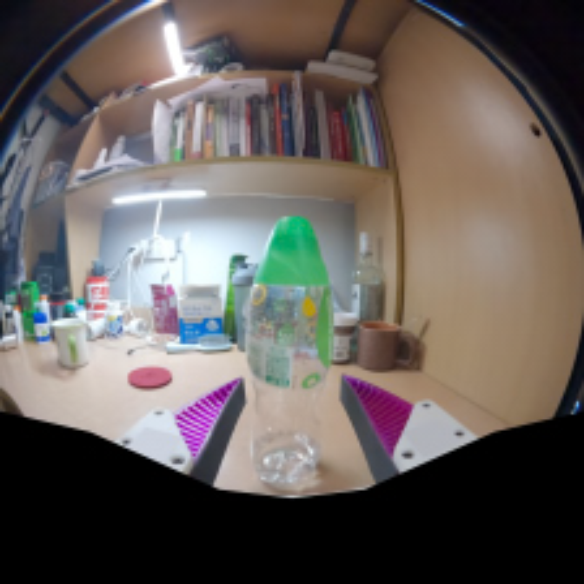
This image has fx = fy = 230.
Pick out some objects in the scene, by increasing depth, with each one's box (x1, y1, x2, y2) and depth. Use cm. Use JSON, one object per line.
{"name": "clear plastic bottle", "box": [245, 216, 331, 490], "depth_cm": 13.7}
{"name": "red round coaster", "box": [128, 368, 172, 388], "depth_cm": 32.7}
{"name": "brown mug", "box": [357, 321, 417, 370], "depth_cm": 43.5}
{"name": "book", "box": [279, 83, 295, 156], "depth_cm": 45.7}
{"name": "book", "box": [315, 89, 331, 159], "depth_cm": 47.9}
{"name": "gray water bottle", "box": [232, 263, 258, 352], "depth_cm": 52.9}
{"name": "clear glass bottle", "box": [352, 232, 383, 321], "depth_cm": 56.7}
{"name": "pink package", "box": [151, 284, 177, 334], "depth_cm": 59.2}

